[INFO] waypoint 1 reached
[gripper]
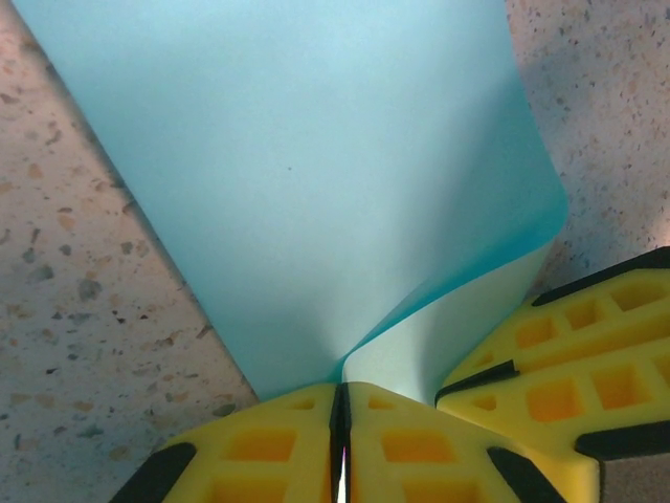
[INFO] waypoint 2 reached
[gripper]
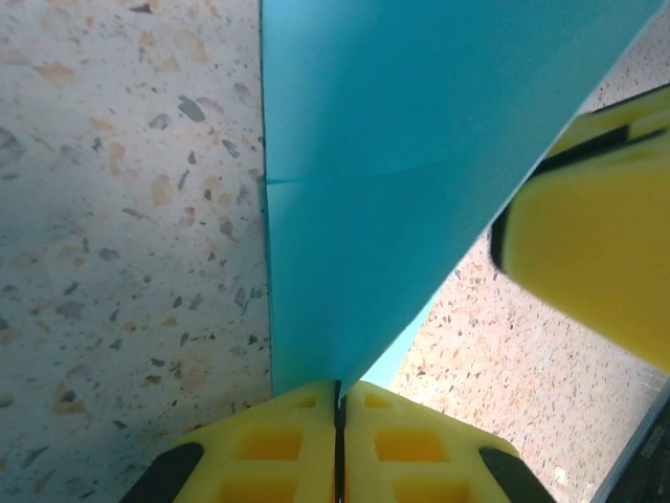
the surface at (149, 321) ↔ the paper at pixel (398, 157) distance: 6.6 centimeters.
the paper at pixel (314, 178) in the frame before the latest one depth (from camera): 8.4 centimeters.
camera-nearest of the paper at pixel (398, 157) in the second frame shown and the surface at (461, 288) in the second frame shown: The paper at pixel (398, 157) in the second frame shown.
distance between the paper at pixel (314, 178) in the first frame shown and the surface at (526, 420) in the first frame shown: 6.4 centimeters.
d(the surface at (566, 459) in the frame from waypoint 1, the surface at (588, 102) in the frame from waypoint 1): 10.0 centimeters.
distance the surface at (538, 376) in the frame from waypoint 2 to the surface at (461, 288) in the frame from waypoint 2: 8.4 centimeters.
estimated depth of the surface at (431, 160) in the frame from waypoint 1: 9.6 centimeters.
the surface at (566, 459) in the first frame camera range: 6.7 centimeters.
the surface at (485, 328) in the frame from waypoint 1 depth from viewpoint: 11.1 centimeters.
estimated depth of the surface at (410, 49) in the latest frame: 9.8 centimeters.
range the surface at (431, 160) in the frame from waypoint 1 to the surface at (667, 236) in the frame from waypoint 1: 11.1 centimeters.
